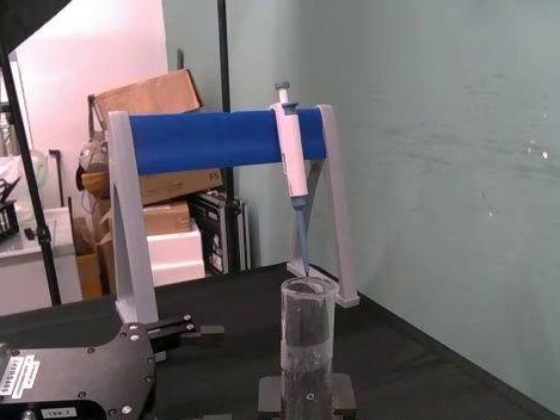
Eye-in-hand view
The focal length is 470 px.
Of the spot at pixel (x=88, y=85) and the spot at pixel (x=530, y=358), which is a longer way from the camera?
The spot at pixel (x=88, y=85)

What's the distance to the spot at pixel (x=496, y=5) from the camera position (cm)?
74.9cm

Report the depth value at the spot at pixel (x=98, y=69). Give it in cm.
241.3cm

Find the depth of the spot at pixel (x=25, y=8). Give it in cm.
102.2cm

